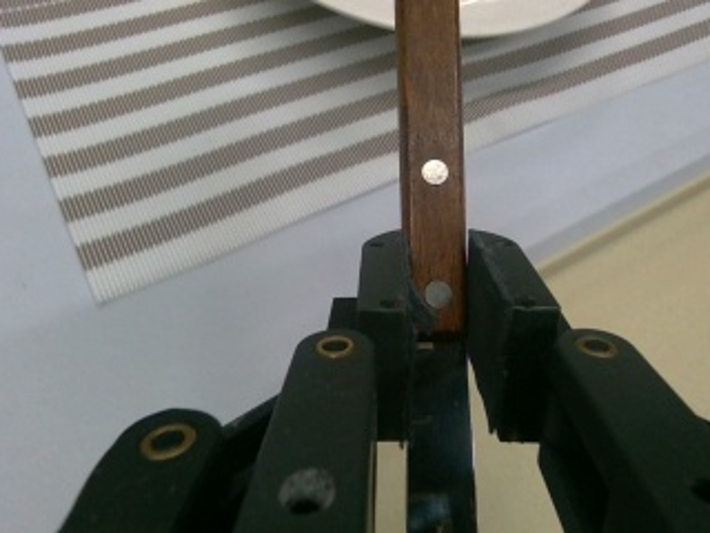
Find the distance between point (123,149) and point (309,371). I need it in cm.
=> 18.5 cm
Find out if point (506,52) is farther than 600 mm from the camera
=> No
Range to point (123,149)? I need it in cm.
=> 21.3 cm
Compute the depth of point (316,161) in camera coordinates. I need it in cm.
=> 21.7 cm
